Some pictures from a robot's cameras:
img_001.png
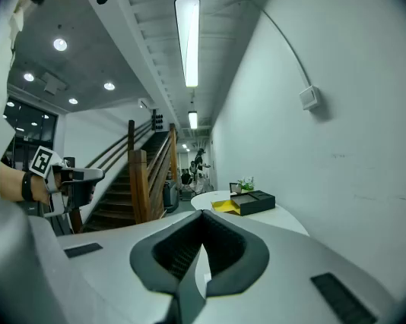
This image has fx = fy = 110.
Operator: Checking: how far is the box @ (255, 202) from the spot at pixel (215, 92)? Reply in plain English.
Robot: Best guess: 7.7 ft.
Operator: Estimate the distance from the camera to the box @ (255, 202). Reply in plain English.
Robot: 2.2 ft.
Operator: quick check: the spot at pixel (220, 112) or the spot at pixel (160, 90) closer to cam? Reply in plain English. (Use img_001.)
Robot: The spot at pixel (160, 90), it seems.
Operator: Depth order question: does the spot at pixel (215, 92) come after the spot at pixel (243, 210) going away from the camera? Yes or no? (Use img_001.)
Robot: Yes.
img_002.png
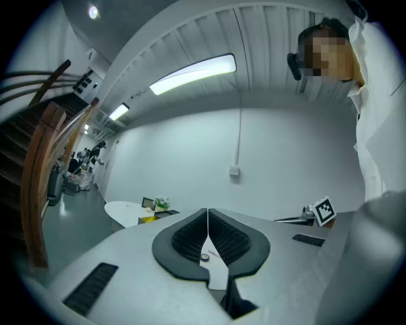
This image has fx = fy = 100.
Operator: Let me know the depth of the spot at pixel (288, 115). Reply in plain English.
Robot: Looks like 2.8 ft.
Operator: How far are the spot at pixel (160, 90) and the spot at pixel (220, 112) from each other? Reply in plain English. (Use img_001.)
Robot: That's roughly 4.1 ft.
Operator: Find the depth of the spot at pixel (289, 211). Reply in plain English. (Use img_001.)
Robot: Approximately 1.9 ft.
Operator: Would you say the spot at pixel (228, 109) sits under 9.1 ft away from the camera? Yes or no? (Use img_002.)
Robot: Yes.
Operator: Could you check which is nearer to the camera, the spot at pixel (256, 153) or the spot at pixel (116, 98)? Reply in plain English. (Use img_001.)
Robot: The closer one is the spot at pixel (256, 153).
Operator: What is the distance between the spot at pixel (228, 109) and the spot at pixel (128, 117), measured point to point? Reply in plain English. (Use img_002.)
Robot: That's roughly 10.0 ft.
